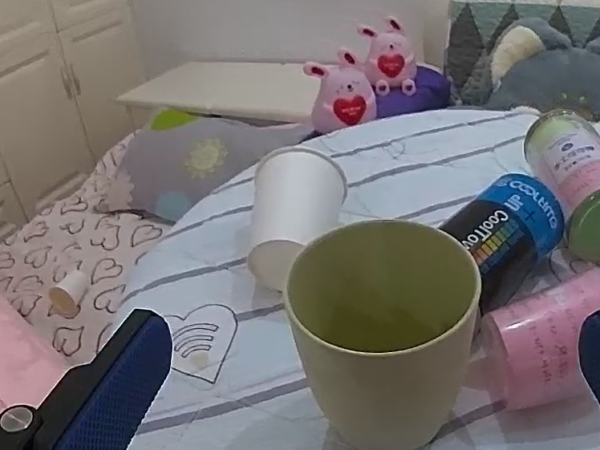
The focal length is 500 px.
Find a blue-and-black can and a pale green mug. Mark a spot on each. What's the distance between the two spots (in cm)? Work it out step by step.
Blue-and-black can: at (513, 224), depth ≈ 28.5 cm
Pale green mug: at (380, 300), depth ≈ 23.4 cm
Difference across the image ≈ 8.6 cm
Depth difference = 28.5 − 23.4 = 5.1 cm
Straight-line distance = √(difference across the image² + depth difference²) = √(8.6² + 5.1²) = 10.0 cm
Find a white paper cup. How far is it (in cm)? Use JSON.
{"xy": [300, 188], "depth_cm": 33.5}
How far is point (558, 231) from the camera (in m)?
0.310
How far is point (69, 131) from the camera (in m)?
1.674
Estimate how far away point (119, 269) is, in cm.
101.0
